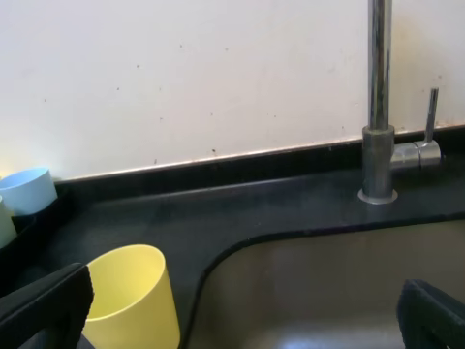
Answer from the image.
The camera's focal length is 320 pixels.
The lateral offset of the sink basin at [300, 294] from the gripper fingertips is 6.6cm to the right.
The lateral offset of the yellow cup at [133, 314] from the gripper fingertips is 7.6cm to the left.
The lateral offset of the faucet from the gripper fingertips is 16.0cm to the right.
In the wrist camera image, the vertical offset of the sink basin from the gripper's pointing line is 24.2cm down.
To line the gripper up with the yellow cup at [133, 314] in its own frame, it must move 10.3cm down.
Measured along the approach axis, the fingertips are short of the sink basin by 21.3cm.
Depth-wise, along the approach, the faucet lies in front of the fingers by 27.0cm.
